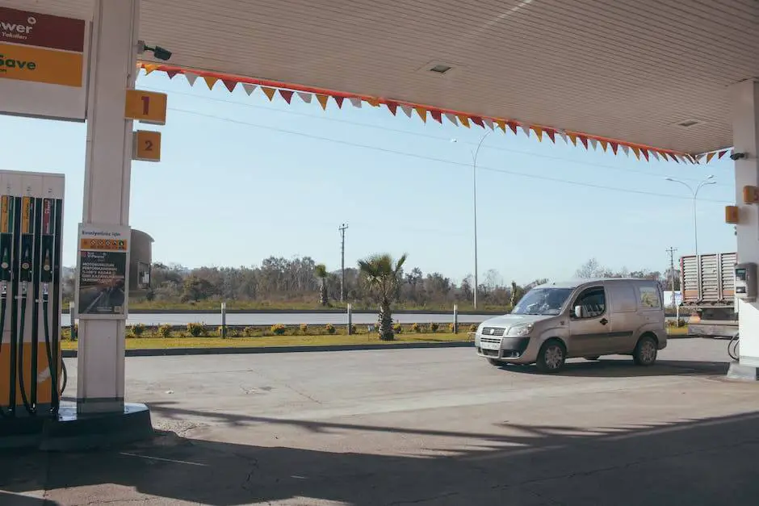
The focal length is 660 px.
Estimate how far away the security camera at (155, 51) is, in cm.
747.7
